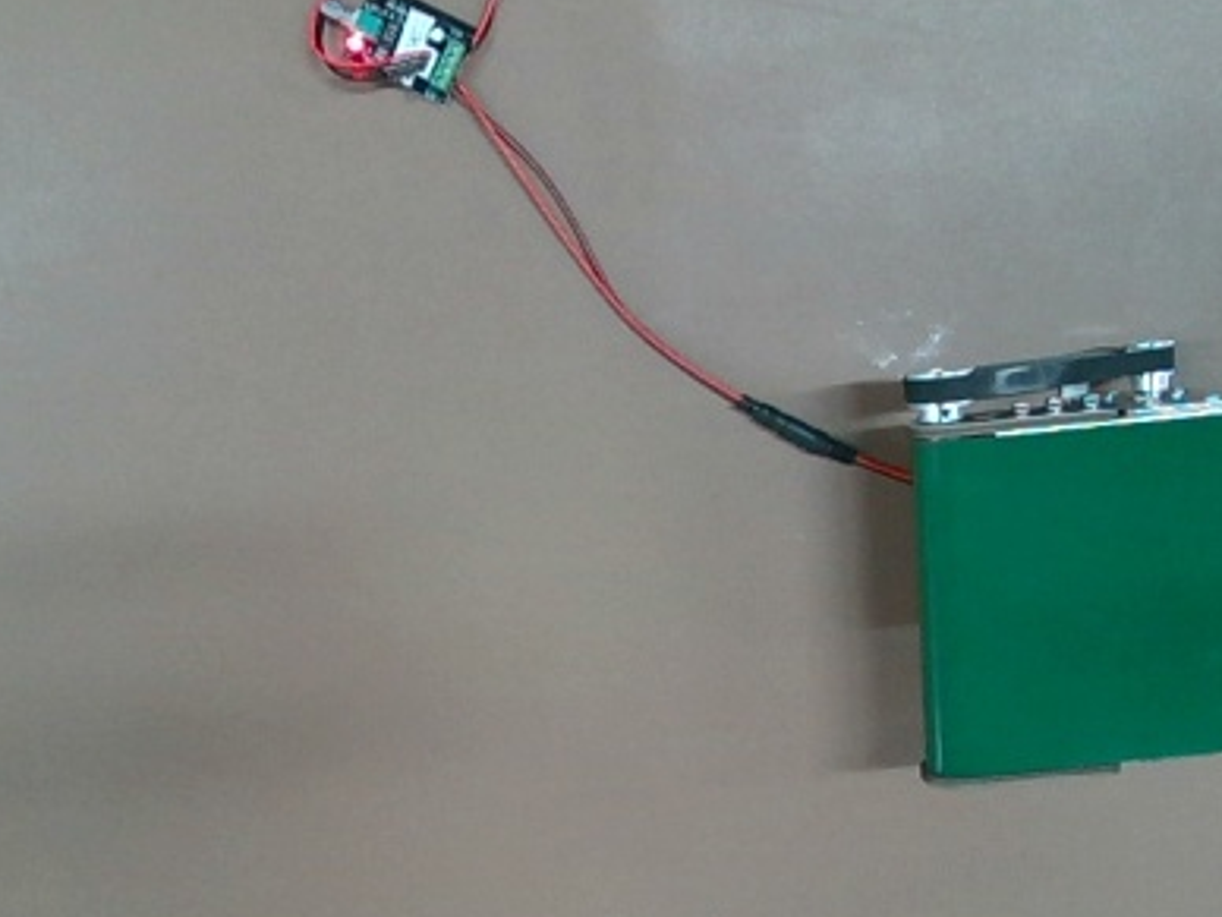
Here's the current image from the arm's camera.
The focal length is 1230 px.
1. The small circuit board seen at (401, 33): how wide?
about 3.2 cm
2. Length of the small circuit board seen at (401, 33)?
about 4.7 cm
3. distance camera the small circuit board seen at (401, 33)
about 52.5 cm
